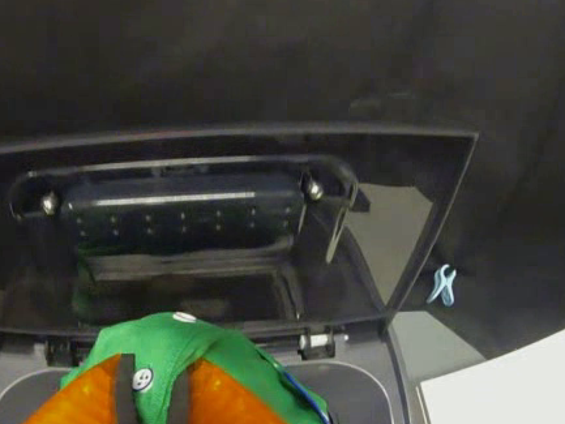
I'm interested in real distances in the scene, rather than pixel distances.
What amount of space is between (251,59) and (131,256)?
21.53 inches

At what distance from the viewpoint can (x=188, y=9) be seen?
0.608 m

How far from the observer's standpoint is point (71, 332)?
31.6 cm

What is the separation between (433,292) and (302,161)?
1228 mm

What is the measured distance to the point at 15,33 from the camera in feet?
1.869

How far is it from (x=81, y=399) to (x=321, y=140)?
190mm

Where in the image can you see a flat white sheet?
(546, 420)

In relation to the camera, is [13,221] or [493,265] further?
[493,265]

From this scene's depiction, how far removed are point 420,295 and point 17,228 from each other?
132.4 cm

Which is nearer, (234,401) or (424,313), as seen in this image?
(234,401)

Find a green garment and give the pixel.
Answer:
(174, 348)

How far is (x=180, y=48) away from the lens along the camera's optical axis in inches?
26.01

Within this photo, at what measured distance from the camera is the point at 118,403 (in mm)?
98

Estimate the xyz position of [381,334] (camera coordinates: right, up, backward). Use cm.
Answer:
(10.2, -13.3, -39.2)

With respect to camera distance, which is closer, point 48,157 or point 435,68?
point 48,157

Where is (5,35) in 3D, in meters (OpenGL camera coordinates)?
(-0.460, 0.359, -0.568)

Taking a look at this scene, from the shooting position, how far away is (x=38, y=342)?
327 mm

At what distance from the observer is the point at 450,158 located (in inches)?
10.53

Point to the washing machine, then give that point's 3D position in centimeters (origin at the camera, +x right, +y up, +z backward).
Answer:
[375, 407], at (9.8, -20.0, -34.8)

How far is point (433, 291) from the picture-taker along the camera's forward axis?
131.4 cm
